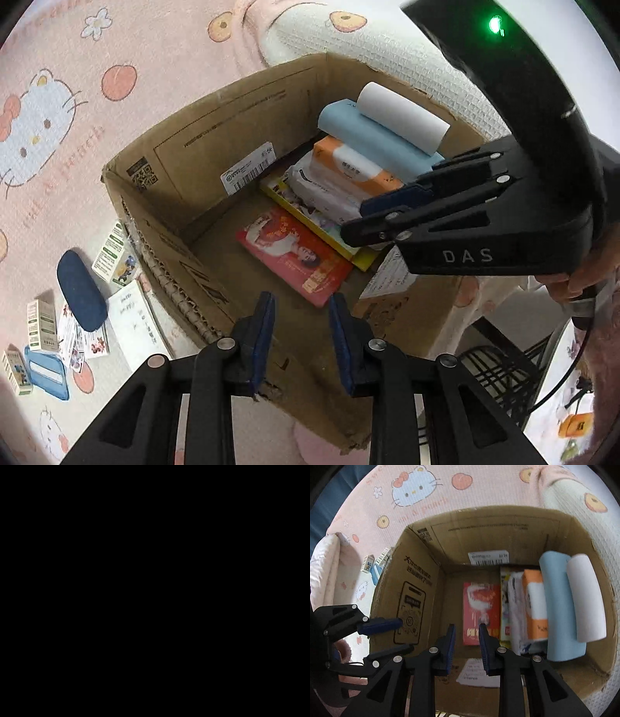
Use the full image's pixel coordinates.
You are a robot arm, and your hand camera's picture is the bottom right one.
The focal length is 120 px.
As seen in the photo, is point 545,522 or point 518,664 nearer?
point 518,664

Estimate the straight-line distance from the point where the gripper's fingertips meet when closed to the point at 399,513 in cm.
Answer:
43.5

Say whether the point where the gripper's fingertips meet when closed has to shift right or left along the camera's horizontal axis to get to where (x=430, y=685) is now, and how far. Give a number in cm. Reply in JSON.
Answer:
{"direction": "left", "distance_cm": 2.0}

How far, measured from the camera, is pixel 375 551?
0.340m

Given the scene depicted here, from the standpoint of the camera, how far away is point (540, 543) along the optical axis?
164mm

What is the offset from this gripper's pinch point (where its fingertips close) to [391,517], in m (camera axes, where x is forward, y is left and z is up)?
(0.169, 0.263, 0.315)

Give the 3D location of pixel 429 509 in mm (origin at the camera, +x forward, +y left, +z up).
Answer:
(323, 124, 297)

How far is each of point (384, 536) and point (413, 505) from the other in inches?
6.09

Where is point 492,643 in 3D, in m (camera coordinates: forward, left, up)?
(0.090, -0.023, -0.040)

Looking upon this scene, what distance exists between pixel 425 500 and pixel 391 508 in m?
0.126

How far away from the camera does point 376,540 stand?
321mm

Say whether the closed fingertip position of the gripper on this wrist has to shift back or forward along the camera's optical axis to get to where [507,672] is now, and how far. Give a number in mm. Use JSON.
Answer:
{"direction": "back", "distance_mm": 72}

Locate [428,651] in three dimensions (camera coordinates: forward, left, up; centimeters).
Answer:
(7.7, 2.6, -4.1)

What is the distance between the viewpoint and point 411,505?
0.977 feet

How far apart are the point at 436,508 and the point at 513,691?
467 mm

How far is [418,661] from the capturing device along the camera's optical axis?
66mm

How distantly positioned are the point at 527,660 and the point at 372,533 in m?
0.533

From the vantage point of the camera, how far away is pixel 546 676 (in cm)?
4.9

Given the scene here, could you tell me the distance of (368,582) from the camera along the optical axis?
1.253ft

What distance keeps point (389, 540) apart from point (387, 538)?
0.010m

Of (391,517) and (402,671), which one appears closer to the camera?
(402,671)

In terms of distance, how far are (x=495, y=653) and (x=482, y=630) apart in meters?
0.031

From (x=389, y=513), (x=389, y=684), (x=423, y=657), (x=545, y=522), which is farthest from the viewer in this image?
(x=389, y=513)

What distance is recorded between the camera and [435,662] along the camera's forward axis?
71mm

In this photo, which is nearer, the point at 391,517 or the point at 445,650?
the point at 445,650

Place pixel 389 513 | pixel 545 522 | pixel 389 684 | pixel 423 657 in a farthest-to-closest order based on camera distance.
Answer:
pixel 389 513 > pixel 545 522 > pixel 423 657 > pixel 389 684

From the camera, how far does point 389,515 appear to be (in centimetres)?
29.0
